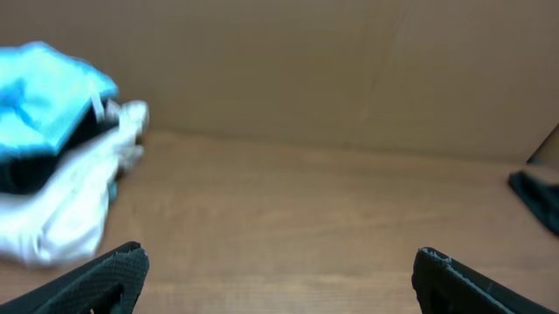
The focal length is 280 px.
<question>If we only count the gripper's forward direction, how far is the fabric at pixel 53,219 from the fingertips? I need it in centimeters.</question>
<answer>16.8 centimeters.</answer>
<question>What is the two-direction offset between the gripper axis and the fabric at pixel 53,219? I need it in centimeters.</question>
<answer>24.1 centimeters left, 11.8 centimeters down.</answer>
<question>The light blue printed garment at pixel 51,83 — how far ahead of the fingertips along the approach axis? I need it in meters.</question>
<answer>0.247 meters.</answer>
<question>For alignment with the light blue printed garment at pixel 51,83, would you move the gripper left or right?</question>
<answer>Left.</answer>
